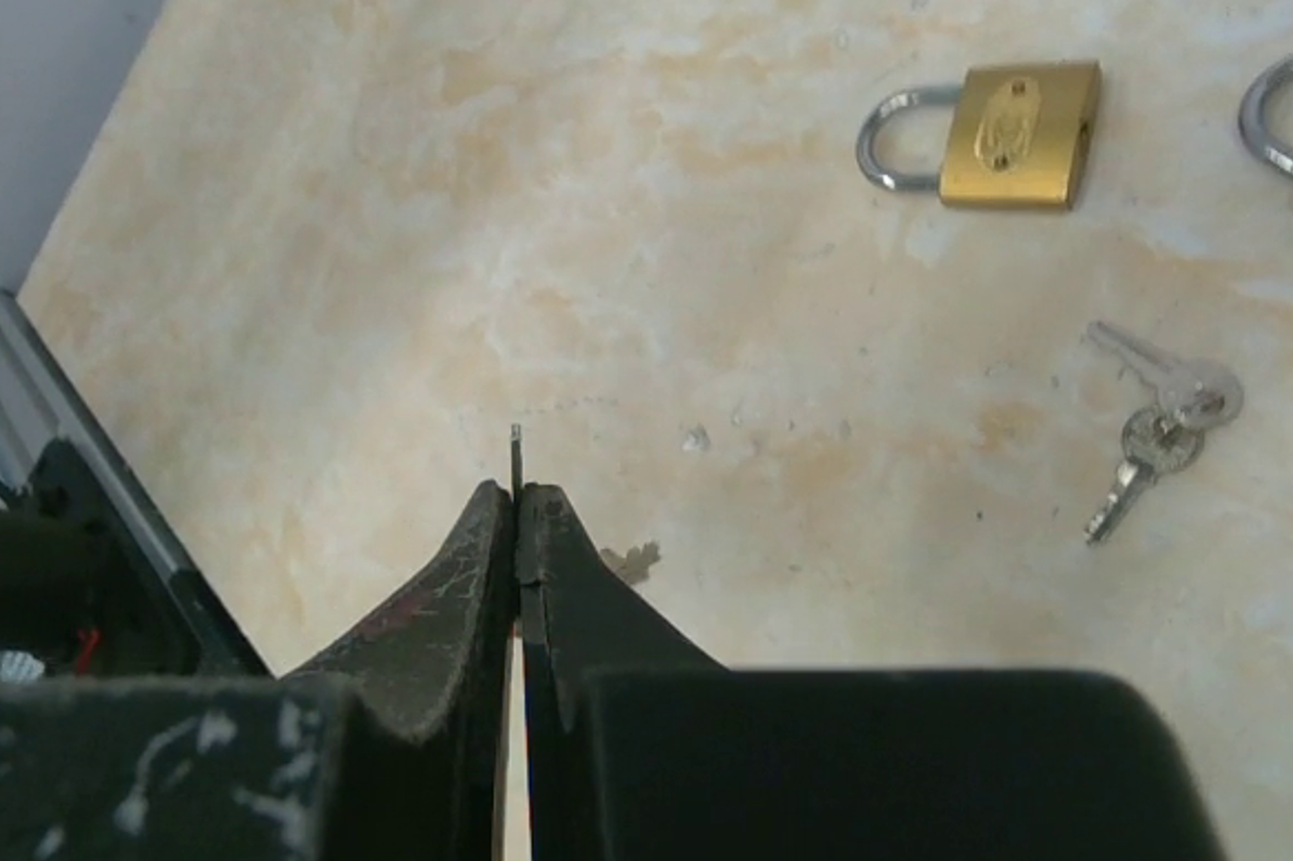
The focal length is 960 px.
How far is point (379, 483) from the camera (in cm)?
36.1
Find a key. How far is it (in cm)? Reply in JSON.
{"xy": [1161, 445], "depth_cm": 20.8}
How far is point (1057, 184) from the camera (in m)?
0.228
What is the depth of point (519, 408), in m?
0.328
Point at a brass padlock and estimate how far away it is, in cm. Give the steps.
Location: (1017, 142)
Endpoints: (857, 136), (1090, 136)
Span in pixels = 1090 - 857 = 233 px
True span: about 6.0 cm
Distance = focal length * true span / span in pixels = 960 * 6.0 / 233 = 24.7 cm
